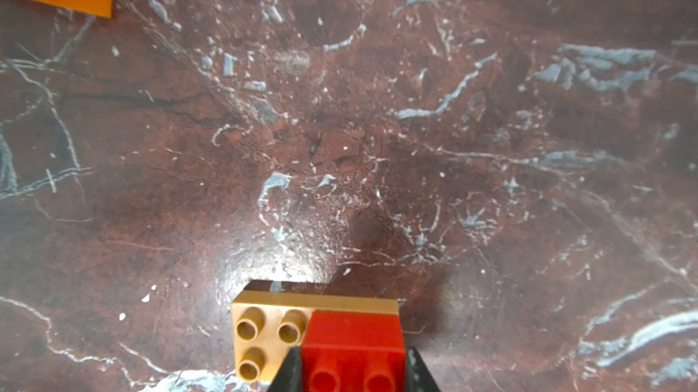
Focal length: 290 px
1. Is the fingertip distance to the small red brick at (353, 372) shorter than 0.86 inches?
yes
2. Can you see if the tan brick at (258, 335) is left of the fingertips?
yes
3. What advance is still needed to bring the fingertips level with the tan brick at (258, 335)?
~0.5 inches
